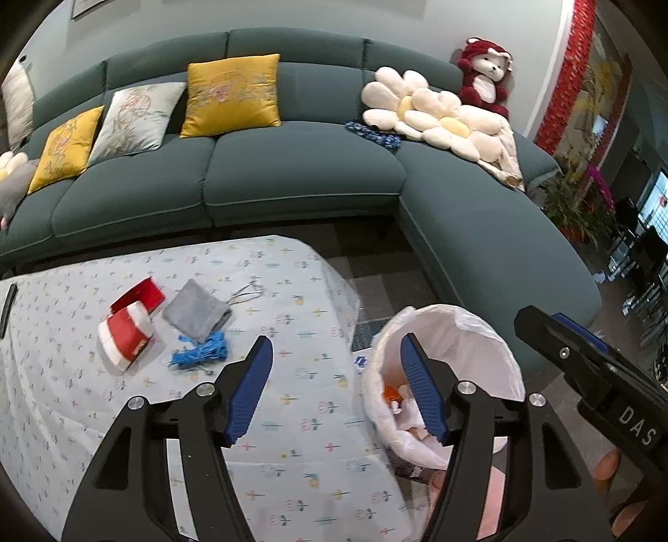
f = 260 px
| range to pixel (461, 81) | 1177mm. |
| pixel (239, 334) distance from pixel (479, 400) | 325mm. |
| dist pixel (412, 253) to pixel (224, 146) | 923mm. |
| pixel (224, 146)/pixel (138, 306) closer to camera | Pixel (138, 306). |
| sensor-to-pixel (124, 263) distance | 370mm. |
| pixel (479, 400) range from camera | 66mm. |
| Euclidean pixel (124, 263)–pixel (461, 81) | 1901mm. |
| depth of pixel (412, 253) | 1156mm. |
